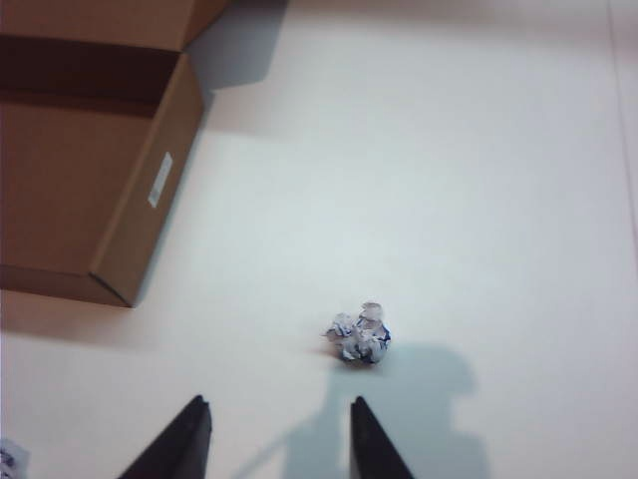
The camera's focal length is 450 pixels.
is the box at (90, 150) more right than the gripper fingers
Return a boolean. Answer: false
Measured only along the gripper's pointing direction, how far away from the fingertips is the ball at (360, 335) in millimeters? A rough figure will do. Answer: approx. 153 mm
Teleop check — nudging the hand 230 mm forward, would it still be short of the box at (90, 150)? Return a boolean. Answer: true
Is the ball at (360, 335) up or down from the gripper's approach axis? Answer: down
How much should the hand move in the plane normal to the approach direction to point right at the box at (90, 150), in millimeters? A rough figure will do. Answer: left by 194 mm; down by 55 mm
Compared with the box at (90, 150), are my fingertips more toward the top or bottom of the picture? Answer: bottom
